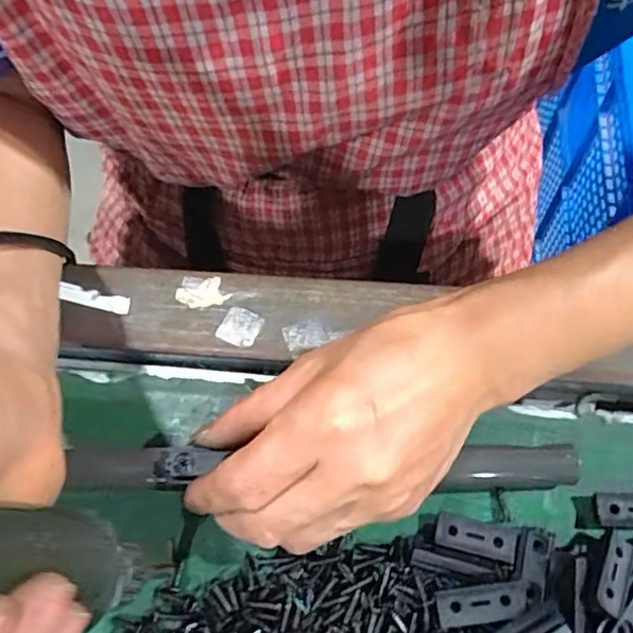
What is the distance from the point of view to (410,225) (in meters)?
0.407

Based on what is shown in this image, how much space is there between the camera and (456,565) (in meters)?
0.247

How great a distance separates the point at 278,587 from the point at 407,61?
0.231 metres

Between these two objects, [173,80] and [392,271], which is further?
[392,271]

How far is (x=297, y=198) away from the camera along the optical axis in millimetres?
400

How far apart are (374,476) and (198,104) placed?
18.3 centimetres

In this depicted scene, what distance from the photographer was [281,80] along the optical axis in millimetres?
263

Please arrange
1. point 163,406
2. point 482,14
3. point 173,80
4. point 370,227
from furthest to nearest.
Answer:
point 370,227, point 163,406, point 173,80, point 482,14

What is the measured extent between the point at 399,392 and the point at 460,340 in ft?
0.126

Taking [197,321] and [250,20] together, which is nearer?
[250,20]

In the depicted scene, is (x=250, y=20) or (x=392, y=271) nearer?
(x=250, y=20)

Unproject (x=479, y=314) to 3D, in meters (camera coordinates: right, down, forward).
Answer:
(0.066, 0.000, 0.239)

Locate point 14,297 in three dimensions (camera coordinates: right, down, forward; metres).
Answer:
(-0.114, -0.007, 0.230)

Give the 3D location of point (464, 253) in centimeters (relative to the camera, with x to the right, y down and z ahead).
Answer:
(11.6, -4.9, 46.3)

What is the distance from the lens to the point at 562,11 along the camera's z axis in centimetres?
24.0

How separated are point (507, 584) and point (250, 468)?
0.397 feet

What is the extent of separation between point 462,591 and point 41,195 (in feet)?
0.876

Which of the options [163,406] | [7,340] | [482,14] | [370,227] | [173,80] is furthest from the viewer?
[370,227]

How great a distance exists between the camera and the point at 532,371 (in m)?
0.246

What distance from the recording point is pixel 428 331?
0.766 ft

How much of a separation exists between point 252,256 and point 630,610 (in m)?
0.316

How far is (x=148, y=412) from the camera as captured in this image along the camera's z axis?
293 mm

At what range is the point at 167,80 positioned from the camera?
26.2 centimetres
